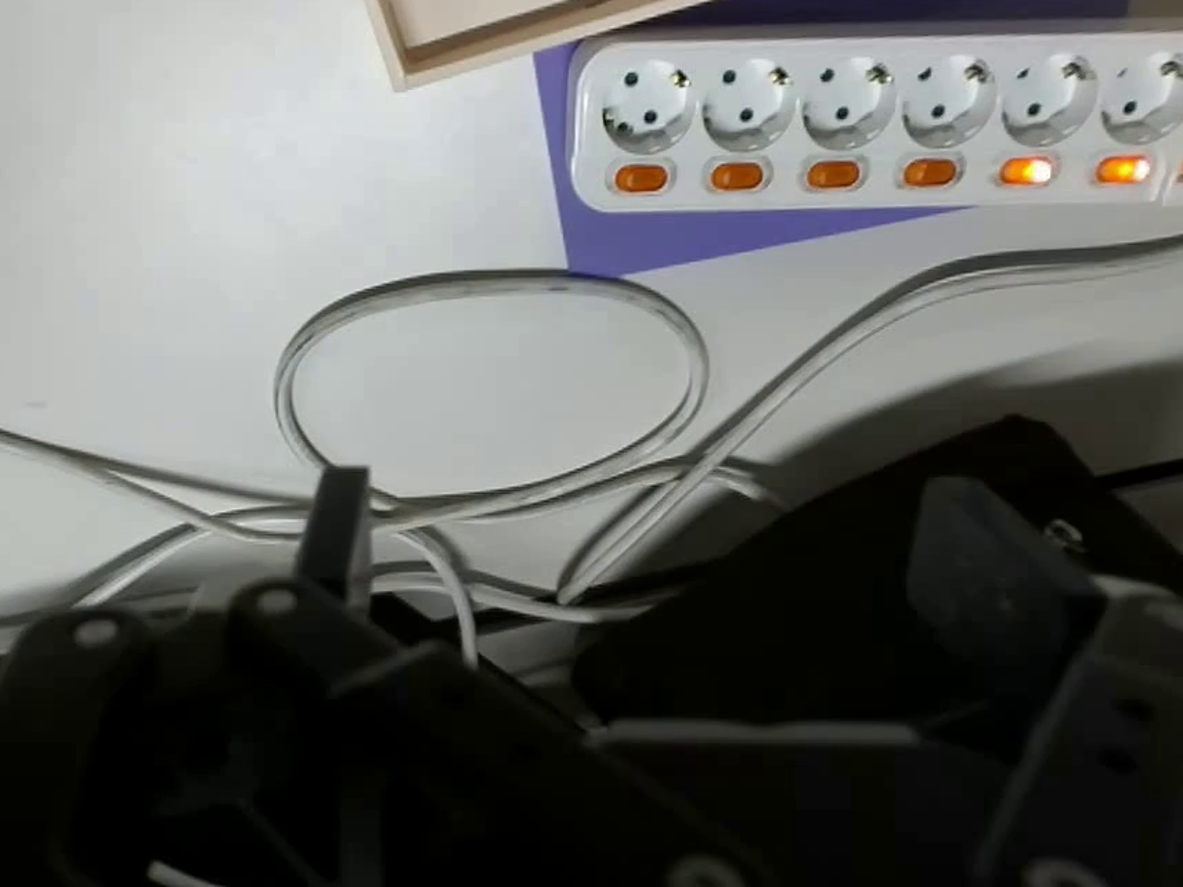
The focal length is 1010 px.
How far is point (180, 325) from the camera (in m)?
0.513
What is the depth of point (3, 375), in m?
0.525
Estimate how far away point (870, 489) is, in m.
0.556
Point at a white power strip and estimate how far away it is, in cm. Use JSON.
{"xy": [1027, 114], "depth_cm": 43.8}
